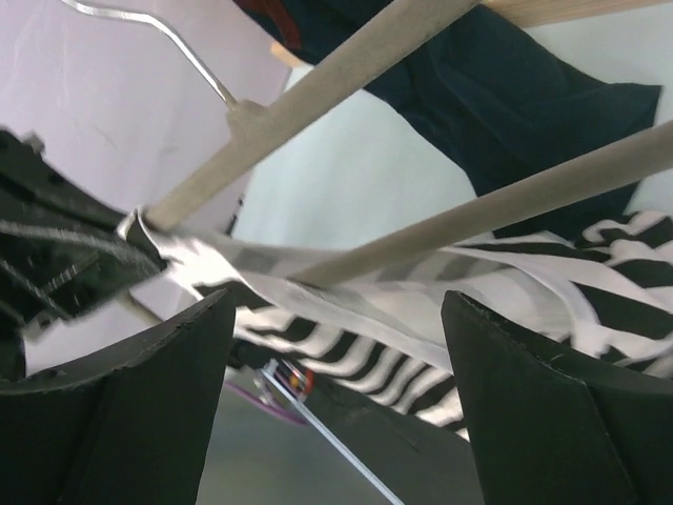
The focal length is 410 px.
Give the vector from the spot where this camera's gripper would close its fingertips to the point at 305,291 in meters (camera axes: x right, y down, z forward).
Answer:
(-0.014, -0.001, 0.028)

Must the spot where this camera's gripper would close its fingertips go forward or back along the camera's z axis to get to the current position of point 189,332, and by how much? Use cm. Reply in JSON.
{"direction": "back", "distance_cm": 4.3}

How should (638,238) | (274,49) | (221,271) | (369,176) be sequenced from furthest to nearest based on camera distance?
(274,49)
(369,176)
(638,238)
(221,271)

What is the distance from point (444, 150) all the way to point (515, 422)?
0.42 meters

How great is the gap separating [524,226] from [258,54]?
0.54 metres

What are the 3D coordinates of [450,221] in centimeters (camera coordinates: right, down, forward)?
(3.5, -1.1, 13.1)

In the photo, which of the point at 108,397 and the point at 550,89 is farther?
the point at 550,89

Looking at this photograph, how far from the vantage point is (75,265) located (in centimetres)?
20.9

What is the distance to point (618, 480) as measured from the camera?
0.198ft

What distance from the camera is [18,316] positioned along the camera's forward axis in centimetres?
21.4

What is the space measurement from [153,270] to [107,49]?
1.743 ft

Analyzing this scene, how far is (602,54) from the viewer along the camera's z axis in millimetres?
386

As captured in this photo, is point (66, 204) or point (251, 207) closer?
point (66, 204)

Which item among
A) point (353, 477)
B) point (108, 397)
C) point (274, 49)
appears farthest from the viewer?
point (274, 49)

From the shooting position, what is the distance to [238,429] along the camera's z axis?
0.63 meters

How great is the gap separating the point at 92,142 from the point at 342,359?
0.56 metres

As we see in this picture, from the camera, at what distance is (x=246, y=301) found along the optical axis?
19.6 centimetres

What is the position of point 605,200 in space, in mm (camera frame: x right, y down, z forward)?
(231, -48, 356)

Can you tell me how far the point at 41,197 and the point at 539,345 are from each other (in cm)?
22.8

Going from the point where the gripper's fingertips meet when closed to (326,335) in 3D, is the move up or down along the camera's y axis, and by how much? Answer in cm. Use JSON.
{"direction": "down", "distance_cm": 2.6}

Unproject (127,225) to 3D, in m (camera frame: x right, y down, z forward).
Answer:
(-0.097, -0.014, 0.186)

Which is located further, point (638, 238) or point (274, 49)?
point (274, 49)

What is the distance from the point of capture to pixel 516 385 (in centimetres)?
8.8

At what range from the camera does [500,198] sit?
12.3 cm

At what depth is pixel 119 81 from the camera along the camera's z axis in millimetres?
589

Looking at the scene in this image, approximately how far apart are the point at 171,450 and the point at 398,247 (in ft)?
0.30

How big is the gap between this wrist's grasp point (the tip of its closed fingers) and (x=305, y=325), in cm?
6.9
